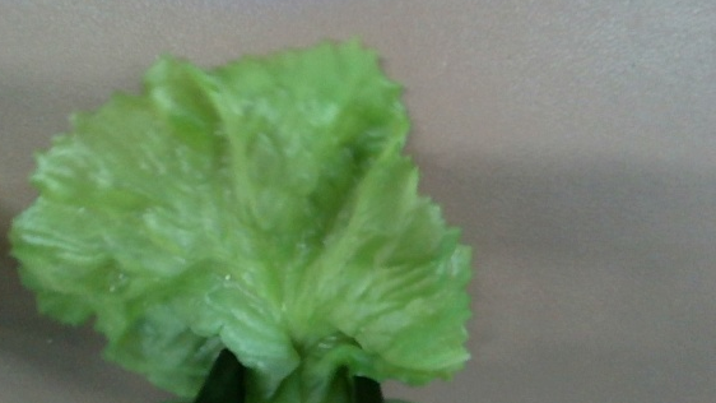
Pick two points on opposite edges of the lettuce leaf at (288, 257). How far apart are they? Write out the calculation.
Actual span ~ 11.6 cm
Edge pixels: (115, 95), (422, 382)
Span in the image = sqrt((422 - 115)**2 + (382 - 95)**2) = 420 px
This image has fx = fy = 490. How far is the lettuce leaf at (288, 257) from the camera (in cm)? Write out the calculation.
Distance from the camera = focal length * actual span / span in the image = 490 * 11.6 / 420 = 13.5 cm
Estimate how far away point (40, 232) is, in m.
0.125
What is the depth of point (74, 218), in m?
0.126
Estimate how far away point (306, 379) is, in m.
0.130
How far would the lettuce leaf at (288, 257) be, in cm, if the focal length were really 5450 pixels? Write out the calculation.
Distance from the camera = focal length * actual span / span in the image = 5450 * 11.6 / 420 = 150.5 cm
